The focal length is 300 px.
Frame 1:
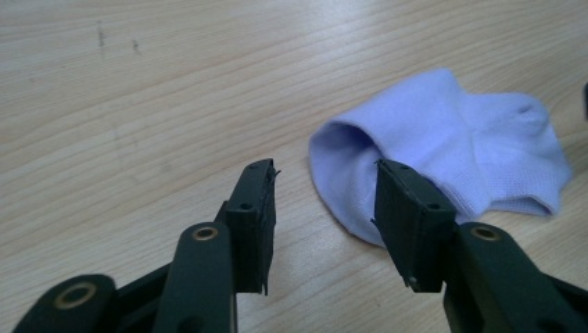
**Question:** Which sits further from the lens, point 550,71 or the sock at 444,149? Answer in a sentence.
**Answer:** Between point 550,71 and the sock at 444,149, the one that lies farther from the camera is point 550,71.

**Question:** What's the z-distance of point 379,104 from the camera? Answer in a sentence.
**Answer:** Along the camera's viewing axis, point 379,104 is 14.2 centimetres out.

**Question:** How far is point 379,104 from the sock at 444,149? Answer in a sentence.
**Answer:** The estimated distance from the sock at 444,149 to point 379,104 is 3.7 centimetres.

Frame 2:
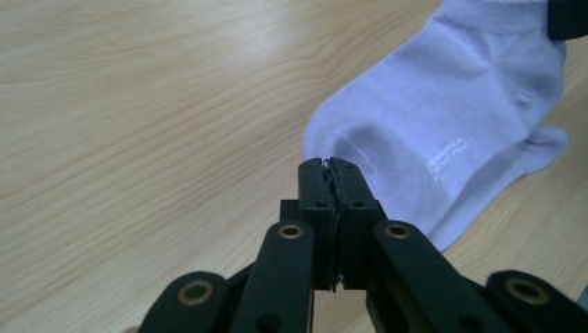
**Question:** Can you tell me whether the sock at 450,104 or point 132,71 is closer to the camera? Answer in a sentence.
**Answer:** Checking the sock at 450,104 against point 132,71, the one with less depth is the sock at 450,104.

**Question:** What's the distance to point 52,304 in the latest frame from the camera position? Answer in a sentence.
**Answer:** From the lens, point 52,304 in the latest frame is about 15.8 centimetres away.

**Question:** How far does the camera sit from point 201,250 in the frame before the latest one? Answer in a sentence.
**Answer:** The picture puts point 201,250 in the frame before the latest one at a depth of 6.4 centimetres.

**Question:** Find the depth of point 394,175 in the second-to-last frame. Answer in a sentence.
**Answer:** The picture puts point 394,175 in the second-to-last frame at a depth of 8.8 centimetres.

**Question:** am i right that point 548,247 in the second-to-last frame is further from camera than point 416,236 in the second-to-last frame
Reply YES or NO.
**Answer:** YES

